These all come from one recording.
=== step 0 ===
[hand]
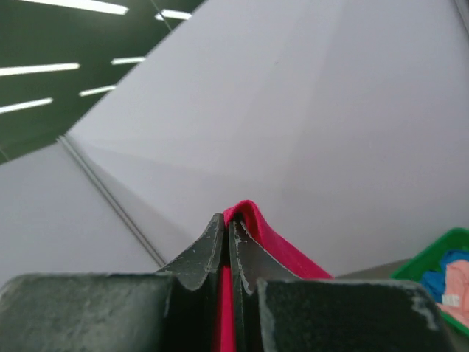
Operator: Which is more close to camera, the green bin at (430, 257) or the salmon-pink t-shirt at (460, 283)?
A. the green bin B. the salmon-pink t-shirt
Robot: B.
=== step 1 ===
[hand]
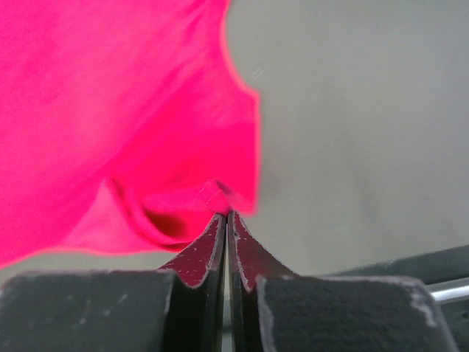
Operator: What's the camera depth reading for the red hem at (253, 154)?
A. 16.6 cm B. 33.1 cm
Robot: B.
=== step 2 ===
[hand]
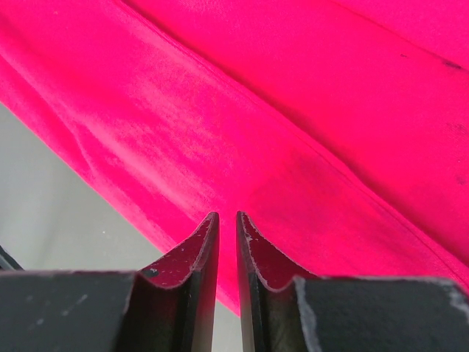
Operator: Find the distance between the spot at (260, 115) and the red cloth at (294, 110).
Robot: 1.6 cm
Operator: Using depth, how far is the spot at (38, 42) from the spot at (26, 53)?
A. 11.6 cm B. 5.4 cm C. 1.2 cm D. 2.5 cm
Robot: C.
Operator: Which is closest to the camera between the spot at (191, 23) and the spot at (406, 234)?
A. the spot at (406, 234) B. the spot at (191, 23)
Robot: A.
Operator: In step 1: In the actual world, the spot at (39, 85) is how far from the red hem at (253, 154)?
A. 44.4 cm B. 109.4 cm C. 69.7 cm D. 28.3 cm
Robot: D.
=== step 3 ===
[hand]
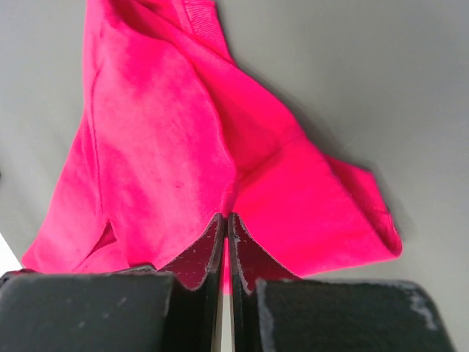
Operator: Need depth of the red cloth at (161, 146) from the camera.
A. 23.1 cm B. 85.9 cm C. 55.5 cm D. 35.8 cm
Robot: A.
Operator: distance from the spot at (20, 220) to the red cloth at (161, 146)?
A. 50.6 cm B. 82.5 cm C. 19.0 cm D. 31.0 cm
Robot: A.
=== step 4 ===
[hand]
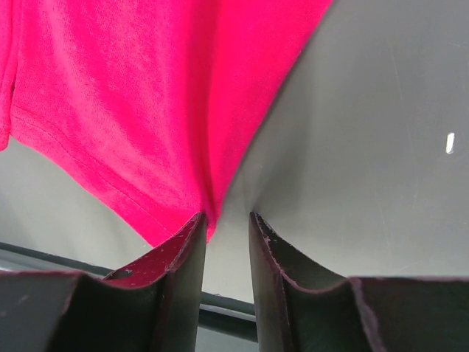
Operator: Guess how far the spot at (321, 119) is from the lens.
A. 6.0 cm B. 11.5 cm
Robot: B.
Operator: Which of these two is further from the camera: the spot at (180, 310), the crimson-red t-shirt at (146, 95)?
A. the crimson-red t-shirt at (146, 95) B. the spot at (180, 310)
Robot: A.
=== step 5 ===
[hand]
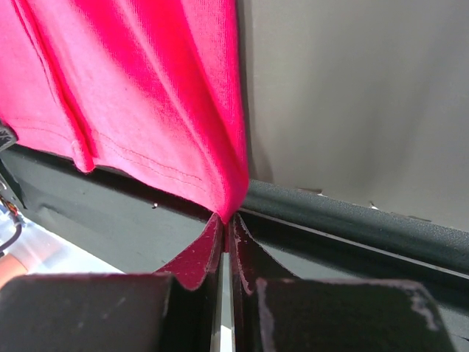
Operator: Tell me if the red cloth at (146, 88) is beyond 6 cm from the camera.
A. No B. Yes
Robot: B.
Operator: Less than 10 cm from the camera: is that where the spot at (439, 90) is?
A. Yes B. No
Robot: A.
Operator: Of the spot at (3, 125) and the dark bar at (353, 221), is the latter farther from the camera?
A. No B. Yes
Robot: A.
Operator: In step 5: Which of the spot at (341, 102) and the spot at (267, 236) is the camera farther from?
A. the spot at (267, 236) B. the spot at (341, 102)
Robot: A.
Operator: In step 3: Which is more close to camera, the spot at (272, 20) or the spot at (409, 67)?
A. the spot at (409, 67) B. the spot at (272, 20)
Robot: A.
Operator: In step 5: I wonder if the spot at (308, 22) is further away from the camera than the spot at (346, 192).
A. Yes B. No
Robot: B.
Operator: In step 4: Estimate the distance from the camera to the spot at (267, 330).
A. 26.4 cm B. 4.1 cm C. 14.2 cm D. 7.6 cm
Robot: D.
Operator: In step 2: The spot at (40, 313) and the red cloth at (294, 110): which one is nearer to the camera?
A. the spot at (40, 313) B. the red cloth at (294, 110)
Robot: A.
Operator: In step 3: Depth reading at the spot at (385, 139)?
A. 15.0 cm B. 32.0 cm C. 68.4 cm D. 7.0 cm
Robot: A.
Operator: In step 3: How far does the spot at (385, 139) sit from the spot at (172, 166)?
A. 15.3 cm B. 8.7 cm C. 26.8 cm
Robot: A.
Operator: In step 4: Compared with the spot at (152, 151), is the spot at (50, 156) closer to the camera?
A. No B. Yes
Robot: A.
